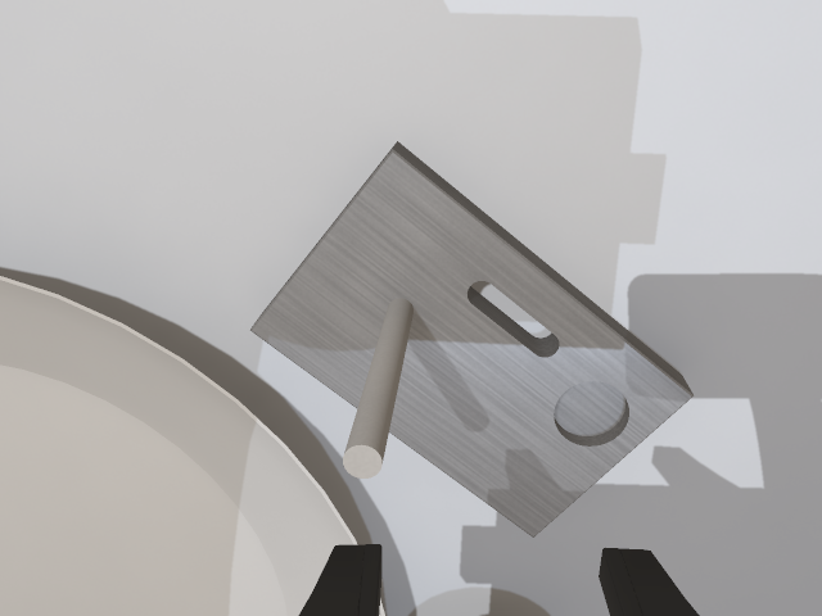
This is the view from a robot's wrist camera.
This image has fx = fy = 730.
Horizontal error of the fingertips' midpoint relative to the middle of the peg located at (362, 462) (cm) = 2.1
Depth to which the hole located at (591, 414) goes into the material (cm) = 0.5
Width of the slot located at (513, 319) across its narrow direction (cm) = 0.7
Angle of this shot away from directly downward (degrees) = 22
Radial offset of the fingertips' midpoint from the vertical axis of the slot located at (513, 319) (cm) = 0.8
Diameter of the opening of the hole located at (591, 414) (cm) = 2.0
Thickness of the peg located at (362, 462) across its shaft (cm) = 0.7
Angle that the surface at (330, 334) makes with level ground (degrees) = 0
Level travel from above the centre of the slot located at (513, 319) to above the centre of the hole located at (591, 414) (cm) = 3.4
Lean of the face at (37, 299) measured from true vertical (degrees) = 59
